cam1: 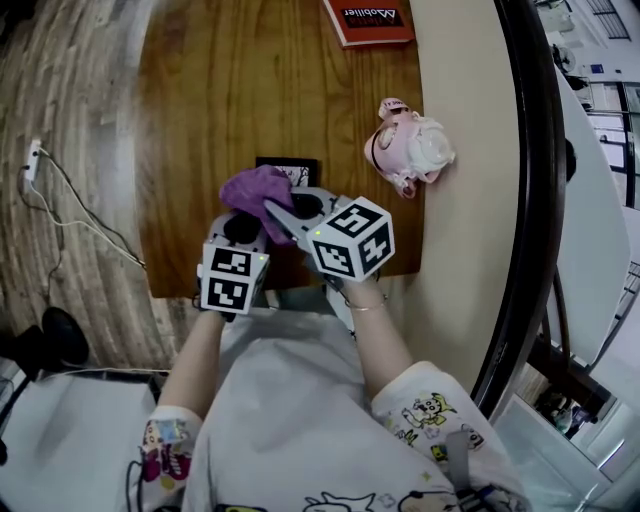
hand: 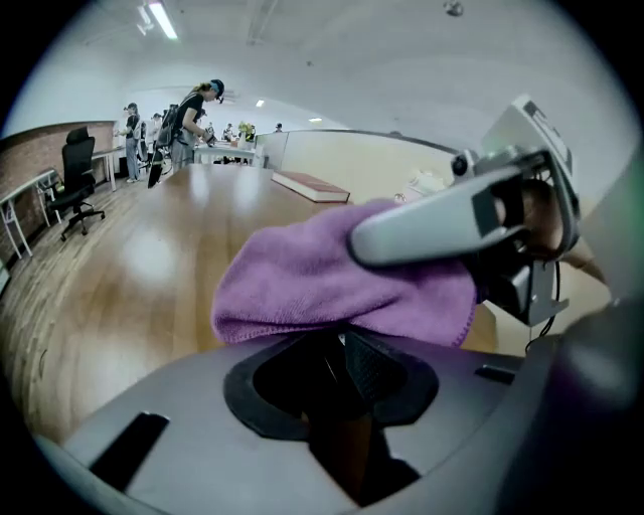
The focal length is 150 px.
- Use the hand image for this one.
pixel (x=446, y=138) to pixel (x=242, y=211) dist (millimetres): 5491
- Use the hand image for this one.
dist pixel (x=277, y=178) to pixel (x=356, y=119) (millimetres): 5274
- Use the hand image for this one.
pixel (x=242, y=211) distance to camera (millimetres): 245
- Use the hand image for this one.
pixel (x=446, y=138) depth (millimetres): 2912
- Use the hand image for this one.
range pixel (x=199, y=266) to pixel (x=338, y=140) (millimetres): 694
